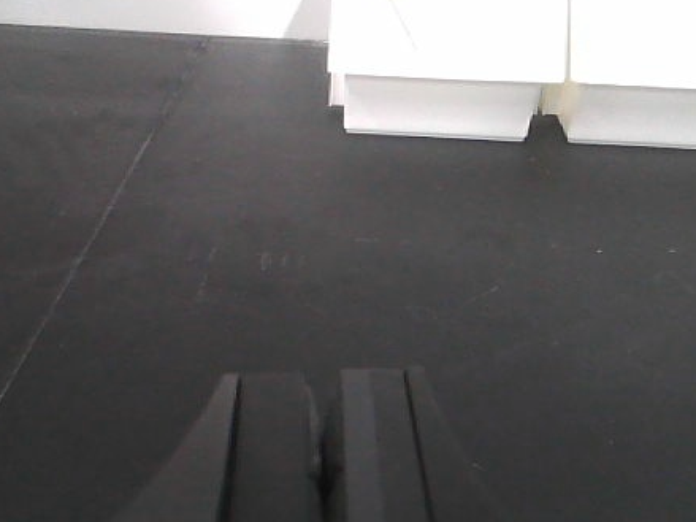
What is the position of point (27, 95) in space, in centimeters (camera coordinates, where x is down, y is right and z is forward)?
(-12.6, -24.3, 58.5)

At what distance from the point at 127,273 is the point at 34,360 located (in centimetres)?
7.3

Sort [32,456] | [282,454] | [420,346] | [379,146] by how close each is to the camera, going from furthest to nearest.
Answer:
[379,146], [420,346], [32,456], [282,454]

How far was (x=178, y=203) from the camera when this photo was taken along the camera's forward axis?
46.2cm

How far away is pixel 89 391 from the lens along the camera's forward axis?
33.1 cm

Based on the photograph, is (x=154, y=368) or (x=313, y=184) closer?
(x=154, y=368)

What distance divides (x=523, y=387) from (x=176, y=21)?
53.0 cm

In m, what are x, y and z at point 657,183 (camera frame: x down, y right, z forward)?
(-0.050, 0.198, 0.512)

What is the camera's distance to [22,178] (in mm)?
480

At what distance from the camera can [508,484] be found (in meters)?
0.305

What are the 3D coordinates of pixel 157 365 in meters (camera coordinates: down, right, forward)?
(0.046, -0.084, 0.346)

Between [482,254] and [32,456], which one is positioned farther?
[482,254]

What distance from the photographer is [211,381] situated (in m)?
0.340

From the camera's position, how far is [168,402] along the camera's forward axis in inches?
12.94

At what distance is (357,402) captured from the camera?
0.339ft

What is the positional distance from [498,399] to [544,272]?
106mm

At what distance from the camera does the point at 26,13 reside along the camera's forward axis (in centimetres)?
72.7

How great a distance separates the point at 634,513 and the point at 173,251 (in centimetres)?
25.4

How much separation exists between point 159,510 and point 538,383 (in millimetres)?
290

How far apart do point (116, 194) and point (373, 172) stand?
0.532ft

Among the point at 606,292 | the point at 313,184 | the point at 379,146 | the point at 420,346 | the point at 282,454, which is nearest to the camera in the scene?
the point at 282,454

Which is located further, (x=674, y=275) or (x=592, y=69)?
(x=592, y=69)

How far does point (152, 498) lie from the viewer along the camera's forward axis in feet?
0.276
